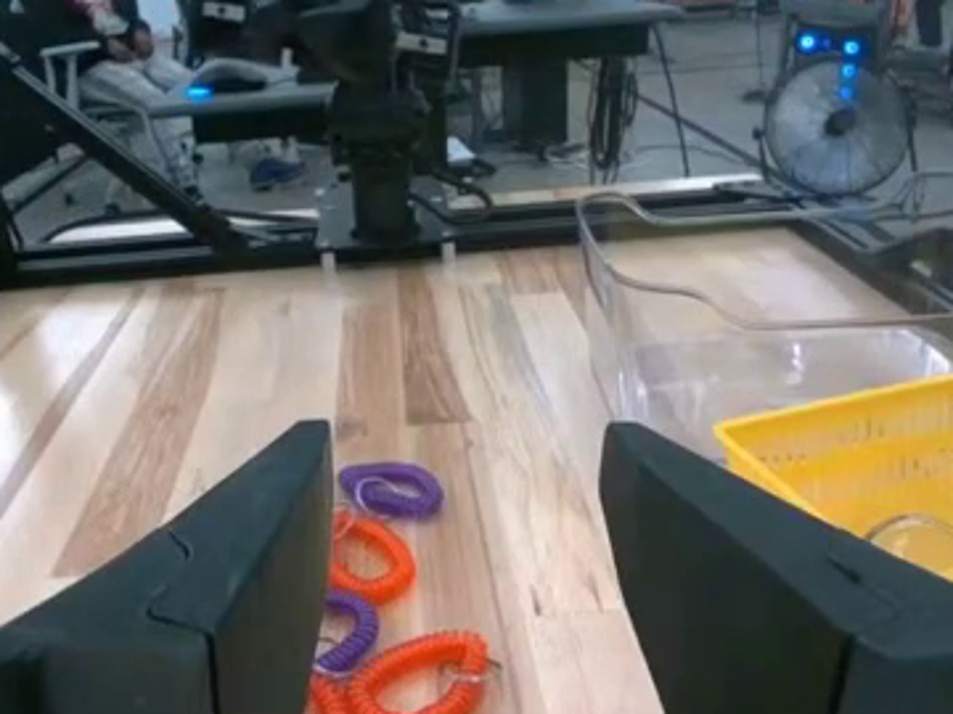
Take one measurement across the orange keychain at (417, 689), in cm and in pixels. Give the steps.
Physical span ≈ 5.1 cm
Edge pixels: (352, 701), (482, 679)
Apparent span = sqrt((482 - 352)^2 + (701 - 679)^2) = 132 px
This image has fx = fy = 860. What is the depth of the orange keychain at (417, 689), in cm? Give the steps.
Depth = focal length * physical span / apparent span = 860 * 5.1 / 132 = 33.2 cm
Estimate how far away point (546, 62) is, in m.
1.317
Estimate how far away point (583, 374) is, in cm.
55.8
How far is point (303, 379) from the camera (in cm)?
58.2
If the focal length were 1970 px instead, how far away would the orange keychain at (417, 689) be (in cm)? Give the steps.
Depth = focal length * physical span / apparent span = 1970 * 5.1 / 132 = 76.1 cm
